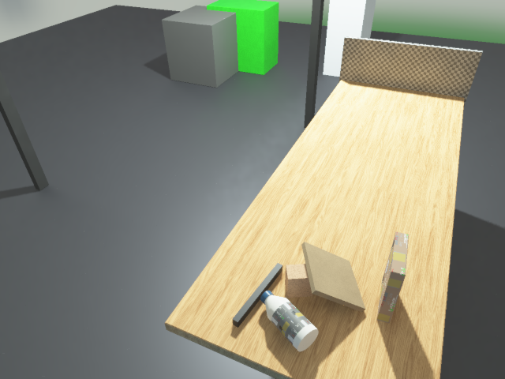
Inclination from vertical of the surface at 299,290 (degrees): 0°
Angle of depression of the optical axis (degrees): 38°
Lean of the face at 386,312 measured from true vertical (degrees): 0°
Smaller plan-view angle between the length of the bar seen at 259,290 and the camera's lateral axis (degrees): 56°
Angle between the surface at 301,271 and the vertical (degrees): 90°
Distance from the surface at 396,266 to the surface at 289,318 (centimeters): 24 cm
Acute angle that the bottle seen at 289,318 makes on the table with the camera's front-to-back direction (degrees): 36°
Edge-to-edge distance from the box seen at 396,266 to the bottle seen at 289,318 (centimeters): 15 cm
